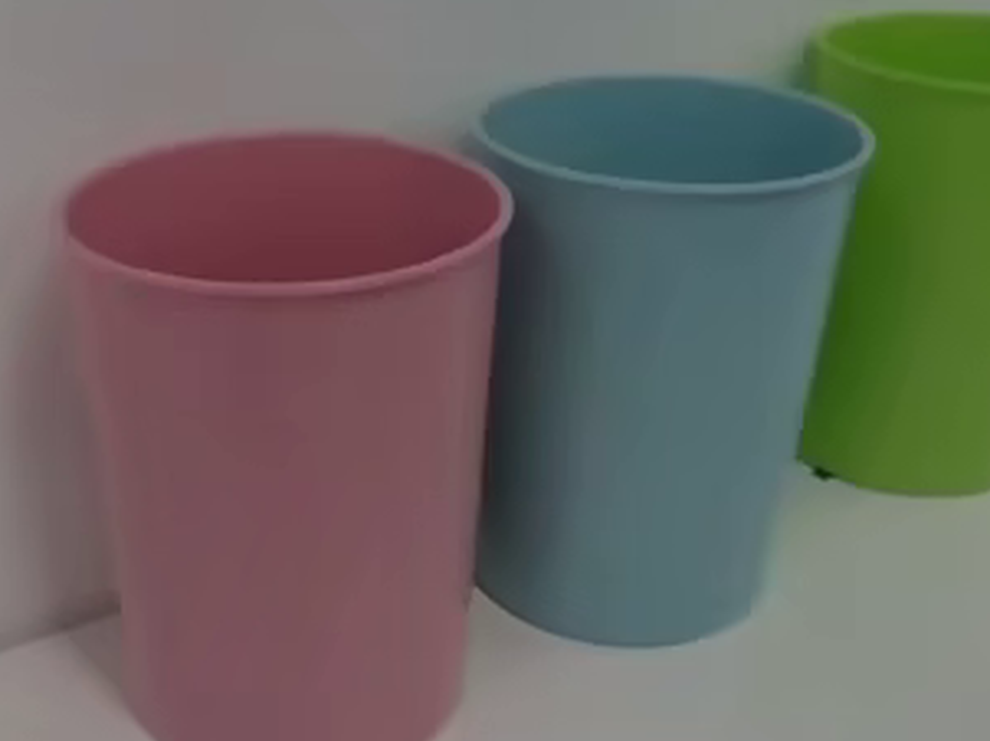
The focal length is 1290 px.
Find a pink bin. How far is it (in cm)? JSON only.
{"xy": [290, 470], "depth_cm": 44.6}
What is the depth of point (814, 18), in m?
0.686
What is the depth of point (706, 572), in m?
0.580
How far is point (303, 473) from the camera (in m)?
0.447
